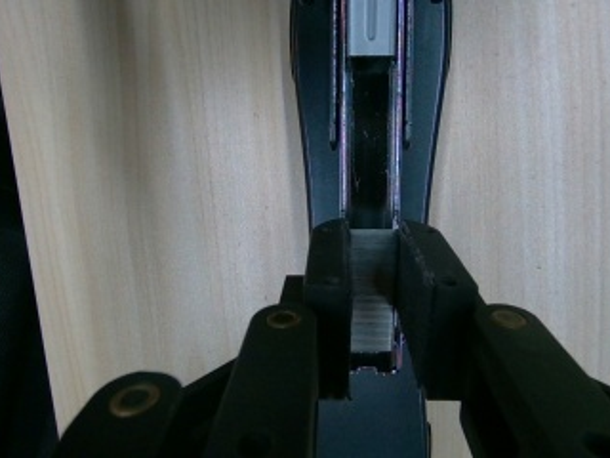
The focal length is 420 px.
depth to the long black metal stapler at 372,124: 9 cm
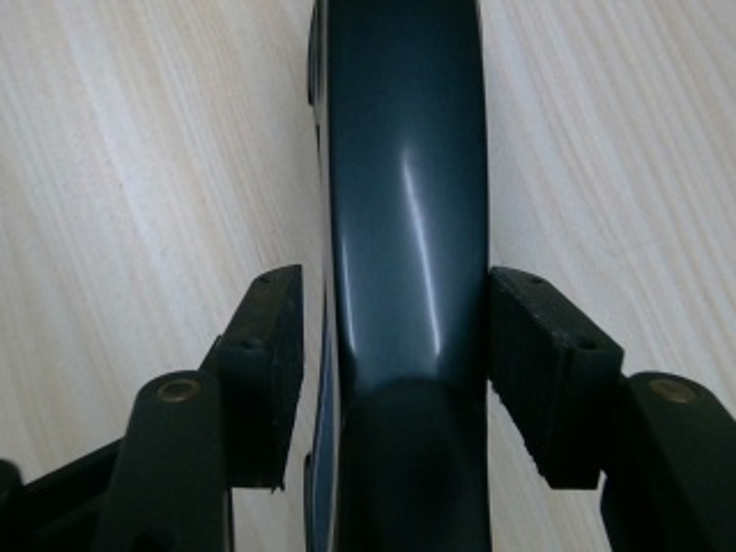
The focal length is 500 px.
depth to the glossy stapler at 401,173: 9 cm
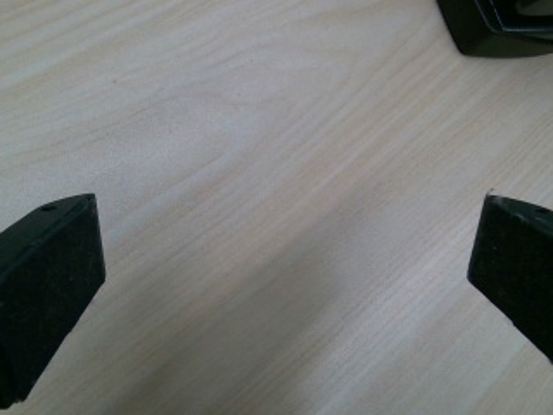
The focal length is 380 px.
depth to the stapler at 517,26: 16 cm
